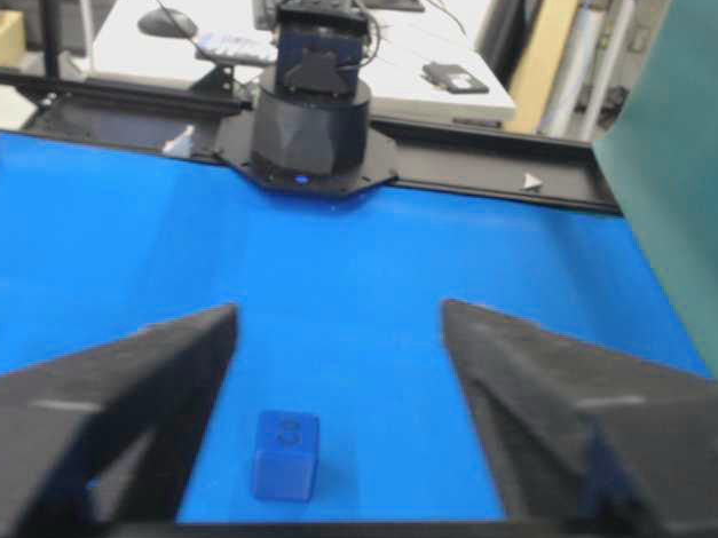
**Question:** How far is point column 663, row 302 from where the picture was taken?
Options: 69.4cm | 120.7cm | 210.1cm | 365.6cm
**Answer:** 69.4cm

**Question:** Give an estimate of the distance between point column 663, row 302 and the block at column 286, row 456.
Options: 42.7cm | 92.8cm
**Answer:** 42.7cm

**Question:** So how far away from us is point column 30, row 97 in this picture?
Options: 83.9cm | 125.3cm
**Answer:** 83.9cm

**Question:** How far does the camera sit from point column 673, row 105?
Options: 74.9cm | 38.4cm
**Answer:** 74.9cm

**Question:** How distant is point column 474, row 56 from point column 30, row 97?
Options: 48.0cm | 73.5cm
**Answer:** 73.5cm

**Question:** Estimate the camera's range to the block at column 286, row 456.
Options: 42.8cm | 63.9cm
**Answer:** 42.8cm

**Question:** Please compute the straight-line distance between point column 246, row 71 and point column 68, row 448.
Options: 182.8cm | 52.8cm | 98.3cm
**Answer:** 98.3cm

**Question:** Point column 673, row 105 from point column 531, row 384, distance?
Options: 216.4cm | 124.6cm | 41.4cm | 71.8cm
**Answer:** 71.8cm

